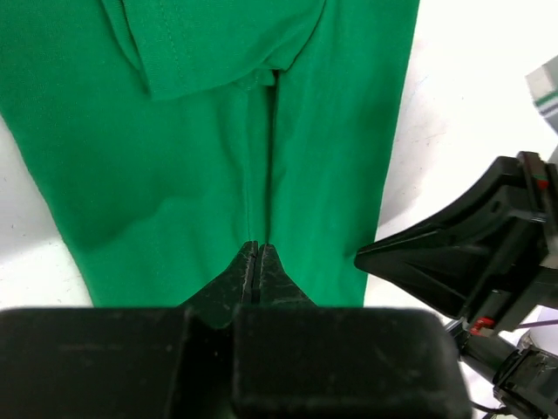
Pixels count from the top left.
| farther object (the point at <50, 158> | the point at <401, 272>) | The point at <401, 272> |
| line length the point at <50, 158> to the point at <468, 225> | 8.5in |
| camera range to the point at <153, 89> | 5.8in |
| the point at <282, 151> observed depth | 7.6in |
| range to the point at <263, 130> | 7.4in |
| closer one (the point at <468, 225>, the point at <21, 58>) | The point at <21, 58> |
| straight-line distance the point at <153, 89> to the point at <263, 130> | 2.5in |
